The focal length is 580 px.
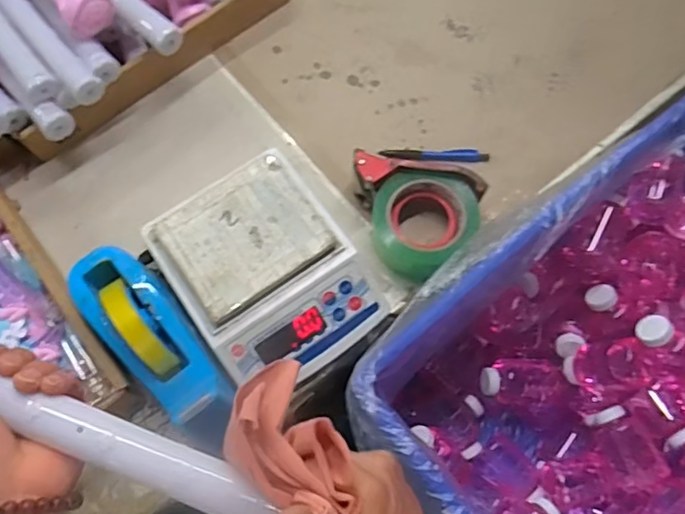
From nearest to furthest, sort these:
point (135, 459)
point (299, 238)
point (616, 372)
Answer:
point (135, 459), point (299, 238), point (616, 372)

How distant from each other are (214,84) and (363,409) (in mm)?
454

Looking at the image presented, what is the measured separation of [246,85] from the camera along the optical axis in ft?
2.408

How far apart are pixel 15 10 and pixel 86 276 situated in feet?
1.064

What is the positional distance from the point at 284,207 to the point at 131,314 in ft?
0.594

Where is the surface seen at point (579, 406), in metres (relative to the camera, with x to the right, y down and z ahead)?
(0.289, 0.182, 0.709)

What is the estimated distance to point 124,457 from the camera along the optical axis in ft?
1.062

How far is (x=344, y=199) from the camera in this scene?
676 millimetres

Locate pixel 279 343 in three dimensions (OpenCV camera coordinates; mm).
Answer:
(-63, 86, 578)

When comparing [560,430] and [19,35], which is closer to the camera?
[19,35]

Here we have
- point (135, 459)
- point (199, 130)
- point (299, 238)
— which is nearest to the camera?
point (135, 459)

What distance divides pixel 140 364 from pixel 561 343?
48.0 centimetres

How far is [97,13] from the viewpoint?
62.4cm

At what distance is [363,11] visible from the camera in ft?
2.565

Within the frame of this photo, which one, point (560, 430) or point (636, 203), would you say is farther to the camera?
point (560, 430)

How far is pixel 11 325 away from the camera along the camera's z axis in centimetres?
60.1

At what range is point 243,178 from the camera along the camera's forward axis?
0.606 metres

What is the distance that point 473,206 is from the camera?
619 mm

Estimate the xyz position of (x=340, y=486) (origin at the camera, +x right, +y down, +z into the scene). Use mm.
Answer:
(-1, 108, 274)

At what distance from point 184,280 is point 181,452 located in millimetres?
260

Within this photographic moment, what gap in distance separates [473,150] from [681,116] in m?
0.219

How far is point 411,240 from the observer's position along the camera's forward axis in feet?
2.188

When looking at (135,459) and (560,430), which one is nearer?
(135,459)
